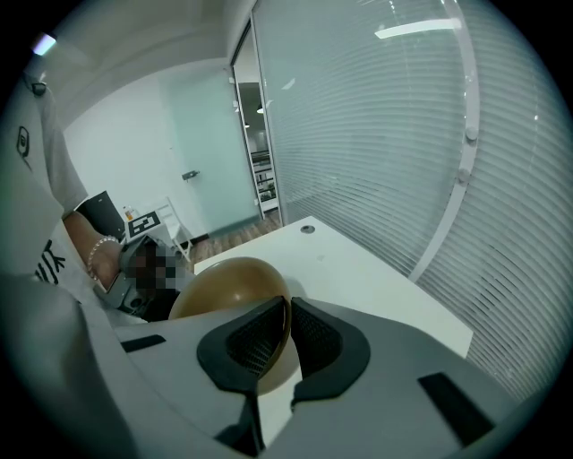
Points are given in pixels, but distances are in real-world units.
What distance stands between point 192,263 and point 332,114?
210.3cm

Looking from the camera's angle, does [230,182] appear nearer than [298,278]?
No

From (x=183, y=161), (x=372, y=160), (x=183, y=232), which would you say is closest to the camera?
(x=372, y=160)

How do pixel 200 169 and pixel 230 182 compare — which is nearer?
pixel 200 169

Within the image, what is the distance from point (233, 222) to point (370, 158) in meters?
2.06

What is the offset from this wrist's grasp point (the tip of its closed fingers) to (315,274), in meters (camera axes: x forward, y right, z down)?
(0.313, 0.099, 0.091)

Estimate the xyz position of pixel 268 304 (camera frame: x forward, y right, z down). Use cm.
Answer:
(9.2, -1.4, 5.5)

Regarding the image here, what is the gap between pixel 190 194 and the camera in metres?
1.62

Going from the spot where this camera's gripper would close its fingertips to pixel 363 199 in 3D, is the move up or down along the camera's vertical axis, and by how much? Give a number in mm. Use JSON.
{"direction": "up", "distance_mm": 177}

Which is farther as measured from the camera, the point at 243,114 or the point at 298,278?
the point at 243,114

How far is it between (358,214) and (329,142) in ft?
1.14

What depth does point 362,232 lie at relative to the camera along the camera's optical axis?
56.5 cm

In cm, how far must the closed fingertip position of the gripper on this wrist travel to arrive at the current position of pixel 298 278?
33.0

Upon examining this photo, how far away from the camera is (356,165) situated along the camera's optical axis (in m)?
0.47

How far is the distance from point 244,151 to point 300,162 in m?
1.39

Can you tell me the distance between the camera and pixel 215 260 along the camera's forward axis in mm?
525

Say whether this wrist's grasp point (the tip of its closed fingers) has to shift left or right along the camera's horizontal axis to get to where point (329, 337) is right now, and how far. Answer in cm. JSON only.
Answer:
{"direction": "right", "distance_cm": 3.0}

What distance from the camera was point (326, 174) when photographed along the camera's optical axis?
63.4cm

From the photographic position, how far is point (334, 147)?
521 millimetres

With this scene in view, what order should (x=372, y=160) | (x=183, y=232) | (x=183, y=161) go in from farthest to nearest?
(x=183, y=232) → (x=183, y=161) → (x=372, y=160)

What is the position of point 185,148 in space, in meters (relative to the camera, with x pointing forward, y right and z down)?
(1.348, -1.306, -1.054)

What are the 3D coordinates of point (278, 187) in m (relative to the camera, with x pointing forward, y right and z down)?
(1.218, -0.076, -0.391)

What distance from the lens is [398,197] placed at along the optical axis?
0.37 metres

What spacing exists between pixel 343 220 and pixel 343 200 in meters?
0.10

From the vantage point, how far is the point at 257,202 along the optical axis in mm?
2164

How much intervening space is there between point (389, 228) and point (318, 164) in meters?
0.46

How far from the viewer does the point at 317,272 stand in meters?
0.42
